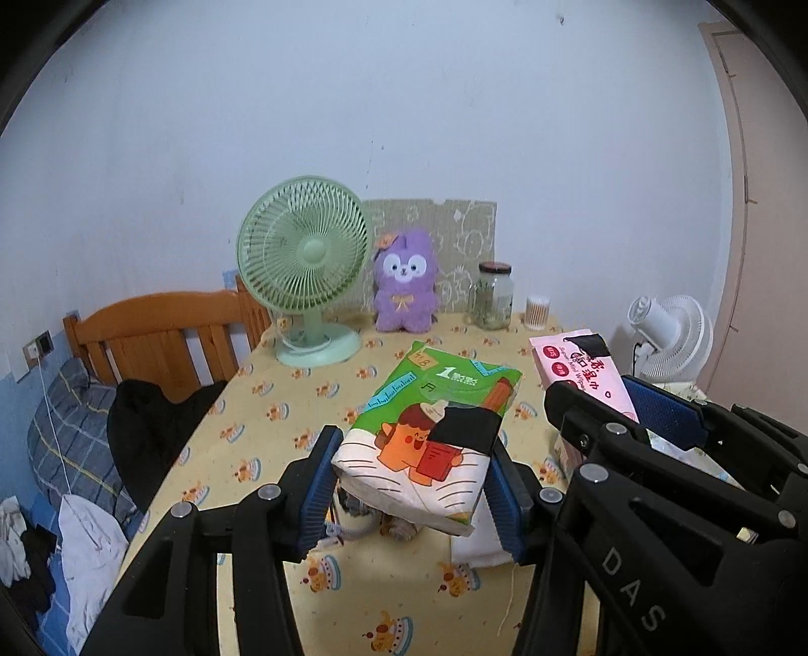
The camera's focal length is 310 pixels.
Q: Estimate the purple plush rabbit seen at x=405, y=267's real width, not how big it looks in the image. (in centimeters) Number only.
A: 13
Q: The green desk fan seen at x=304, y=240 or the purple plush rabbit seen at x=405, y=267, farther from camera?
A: purple plush rabbit
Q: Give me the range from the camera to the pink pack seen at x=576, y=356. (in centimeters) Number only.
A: 13
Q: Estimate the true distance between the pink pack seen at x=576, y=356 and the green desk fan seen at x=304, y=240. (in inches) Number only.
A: 15
